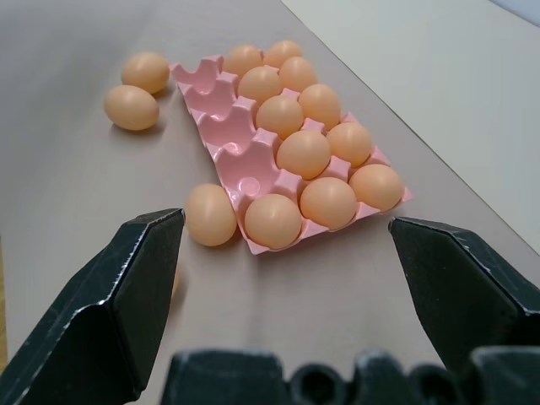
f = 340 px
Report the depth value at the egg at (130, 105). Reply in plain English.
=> The depth of the egg at (130, 105) is 11.4 inches.
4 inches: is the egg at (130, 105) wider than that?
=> No.
